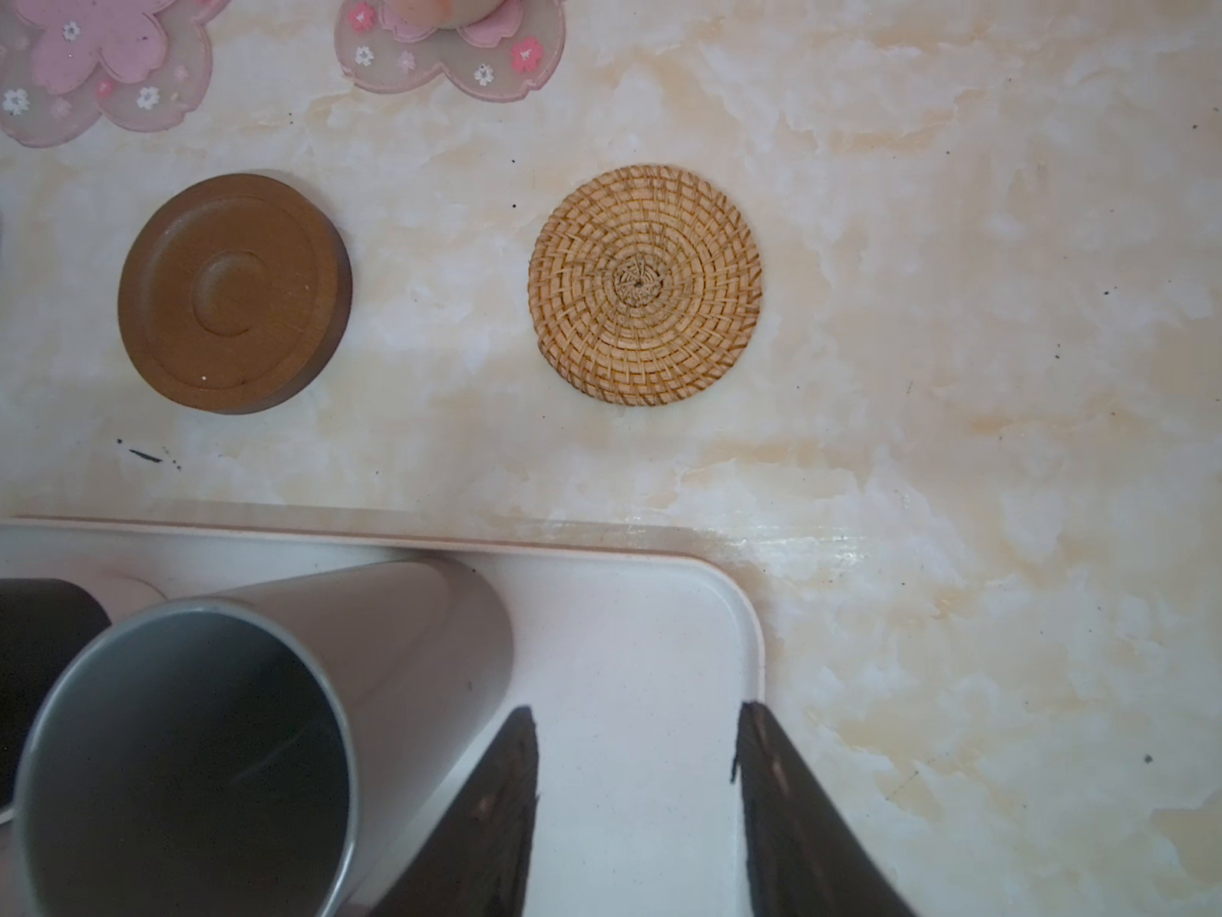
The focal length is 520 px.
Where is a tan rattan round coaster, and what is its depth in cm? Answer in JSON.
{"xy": [646, 263], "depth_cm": 23.7}
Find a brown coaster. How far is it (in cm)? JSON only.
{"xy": [237, 273], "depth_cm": 24.9}
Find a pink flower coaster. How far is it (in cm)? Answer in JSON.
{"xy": [498, 59], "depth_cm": 26.1}
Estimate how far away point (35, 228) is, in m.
0.266
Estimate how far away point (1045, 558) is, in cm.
21.5
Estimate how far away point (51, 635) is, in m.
0.188
